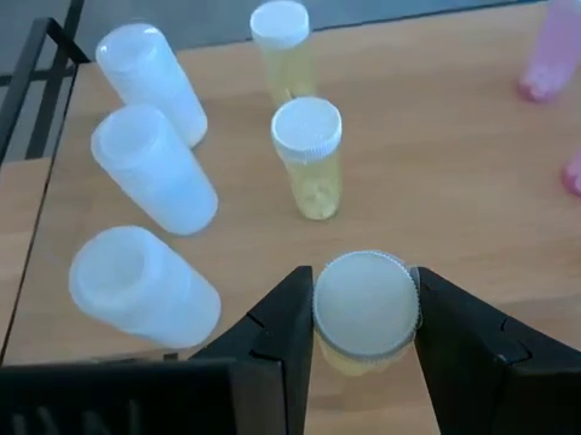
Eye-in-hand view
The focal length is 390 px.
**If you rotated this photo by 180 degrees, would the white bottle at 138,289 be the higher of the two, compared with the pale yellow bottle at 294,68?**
yes

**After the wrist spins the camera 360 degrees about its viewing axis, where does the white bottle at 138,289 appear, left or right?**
left

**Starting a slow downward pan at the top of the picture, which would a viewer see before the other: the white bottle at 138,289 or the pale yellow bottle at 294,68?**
the pale yellow bottle

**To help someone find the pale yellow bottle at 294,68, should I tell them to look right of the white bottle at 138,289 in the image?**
yes

